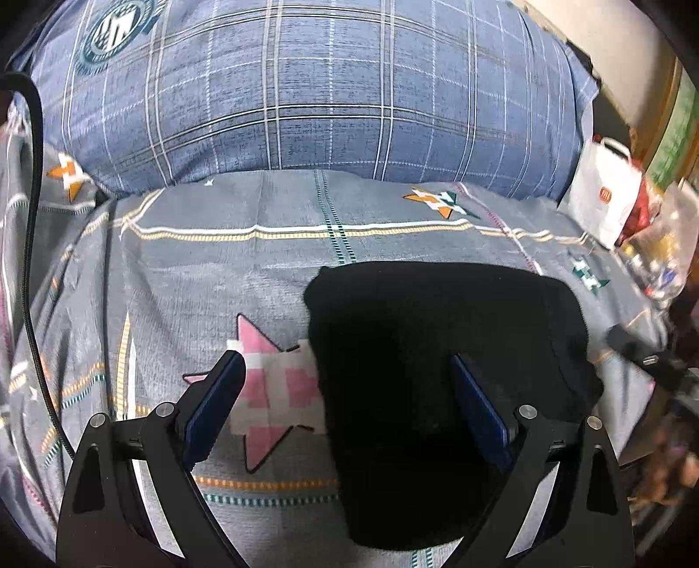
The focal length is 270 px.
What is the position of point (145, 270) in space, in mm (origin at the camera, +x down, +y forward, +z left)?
(-14, 183, 171)

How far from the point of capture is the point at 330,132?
317mm

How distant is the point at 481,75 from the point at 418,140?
0.601ft

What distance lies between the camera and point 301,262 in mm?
213

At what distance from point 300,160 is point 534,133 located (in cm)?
46.2

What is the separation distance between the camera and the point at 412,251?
0.246 metres

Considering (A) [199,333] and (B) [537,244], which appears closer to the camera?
(A) [199,333]

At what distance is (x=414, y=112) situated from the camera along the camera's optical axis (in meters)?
0.325

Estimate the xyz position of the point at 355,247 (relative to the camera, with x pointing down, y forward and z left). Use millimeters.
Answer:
(-34, 236, -8)

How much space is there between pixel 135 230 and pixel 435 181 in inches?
17.32

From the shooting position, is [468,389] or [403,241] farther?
[403,241]

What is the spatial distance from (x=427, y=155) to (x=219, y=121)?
308 mm

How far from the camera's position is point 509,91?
32.4 cm

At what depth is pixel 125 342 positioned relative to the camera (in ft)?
0.466

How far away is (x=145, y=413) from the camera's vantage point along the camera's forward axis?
118mm

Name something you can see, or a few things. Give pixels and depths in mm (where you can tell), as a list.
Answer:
- white paper bag (607,192)
- big blue plaid pillow (315,96): 281 mm
- black pants (437,372): 110 mm
- grey patterned bedsheet (197,271): 192 mm
- black cable (27,263)

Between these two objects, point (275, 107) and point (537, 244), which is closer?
point (275, 107)

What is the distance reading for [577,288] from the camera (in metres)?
0.266
